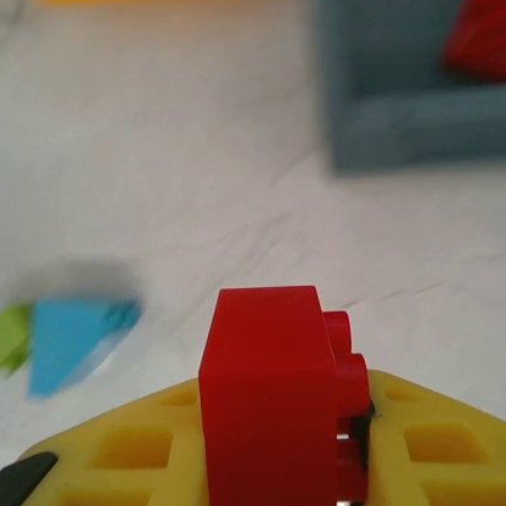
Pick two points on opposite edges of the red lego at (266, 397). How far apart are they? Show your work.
True size ≈ 2.5 cm
Endpoints: (200, 397), (370, 397)
Apparent size = 370 − 200 = 170 px
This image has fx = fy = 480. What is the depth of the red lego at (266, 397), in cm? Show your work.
Depth = focal length × true size ÷ apparent size = 480 × 2.5 ÷ 170 = 7.1 cm
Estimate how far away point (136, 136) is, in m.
0.261
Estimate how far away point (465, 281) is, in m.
0.227
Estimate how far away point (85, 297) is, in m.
0.261
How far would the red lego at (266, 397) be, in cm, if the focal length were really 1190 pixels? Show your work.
Depth = focal length × true size ÷ apparent size = 1190 × 2.5 ÷ 170 = 17.5 cm
